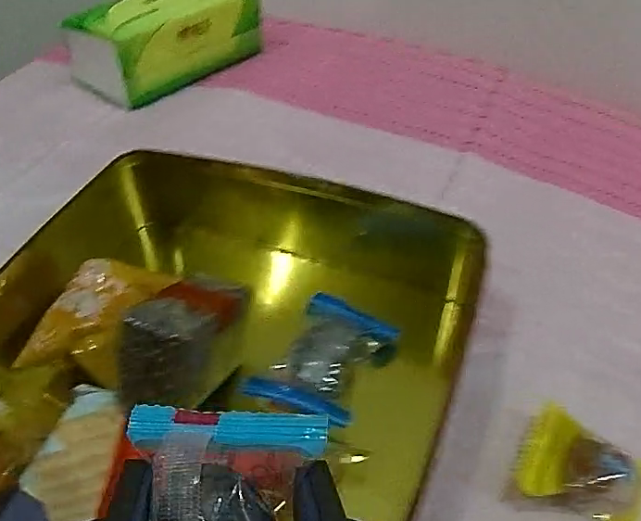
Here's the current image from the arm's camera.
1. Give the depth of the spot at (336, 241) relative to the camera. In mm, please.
approx. 256 mm
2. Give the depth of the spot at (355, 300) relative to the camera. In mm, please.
approx. 251 mm
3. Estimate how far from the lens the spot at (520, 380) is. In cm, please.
approx. 22.5 cm
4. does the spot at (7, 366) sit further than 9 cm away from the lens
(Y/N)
Y
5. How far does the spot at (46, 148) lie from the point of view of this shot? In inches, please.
approx. 14.1 in
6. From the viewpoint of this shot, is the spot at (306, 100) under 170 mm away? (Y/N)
N
